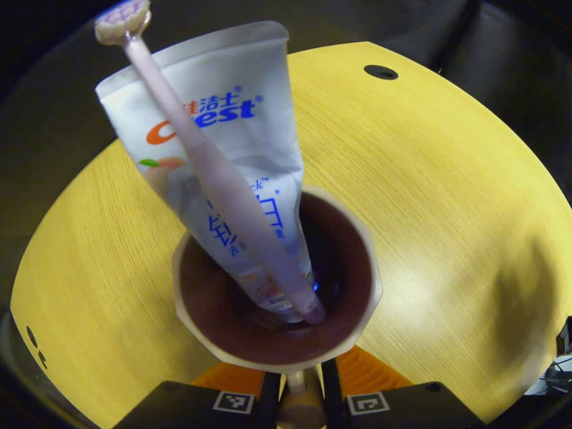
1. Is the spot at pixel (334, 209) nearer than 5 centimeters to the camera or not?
no
